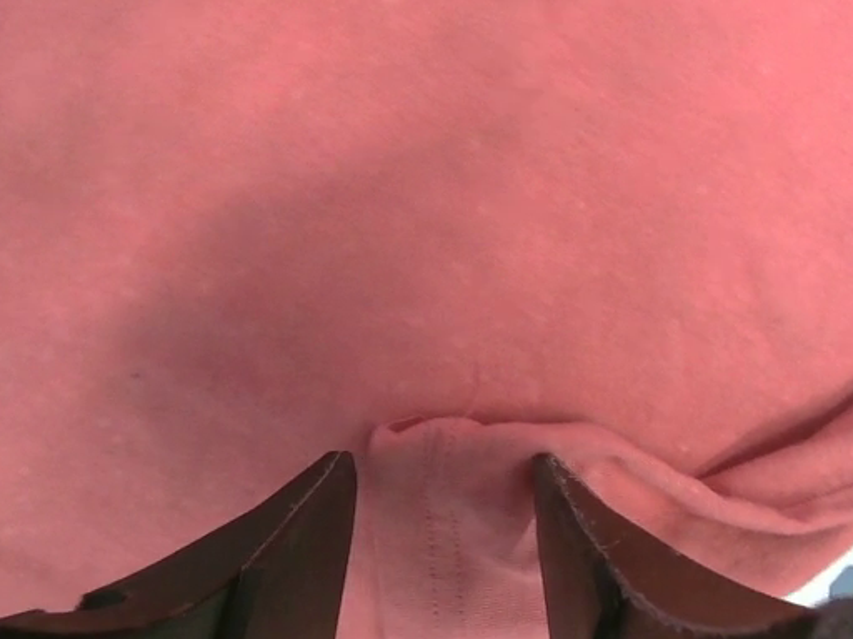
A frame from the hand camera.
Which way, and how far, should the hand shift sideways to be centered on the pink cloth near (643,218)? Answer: 4.6 cm right
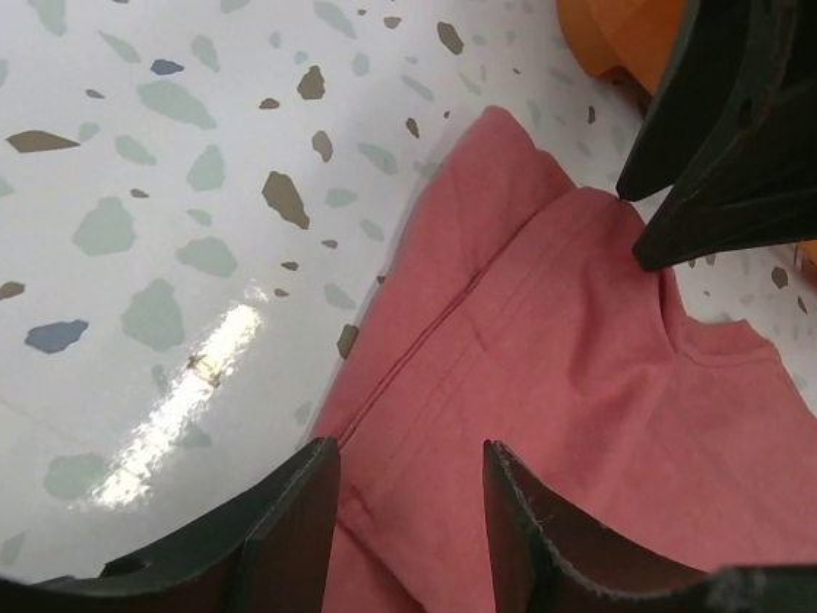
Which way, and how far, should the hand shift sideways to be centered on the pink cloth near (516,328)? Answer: 4.1 cm right
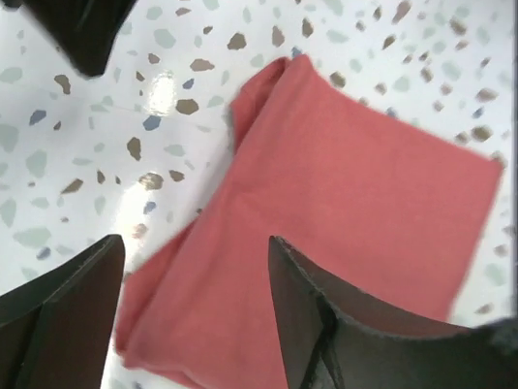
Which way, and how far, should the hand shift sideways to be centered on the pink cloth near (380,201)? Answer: 13.8 cm right
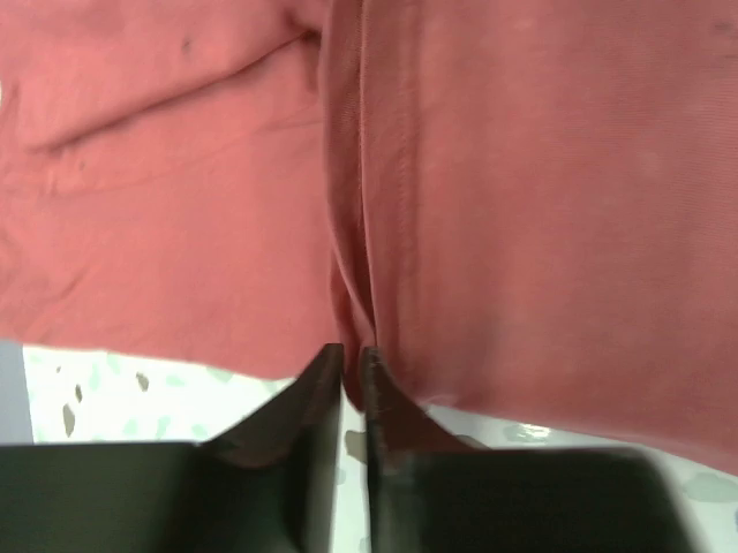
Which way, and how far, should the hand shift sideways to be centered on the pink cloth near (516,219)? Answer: 5.2 cm right
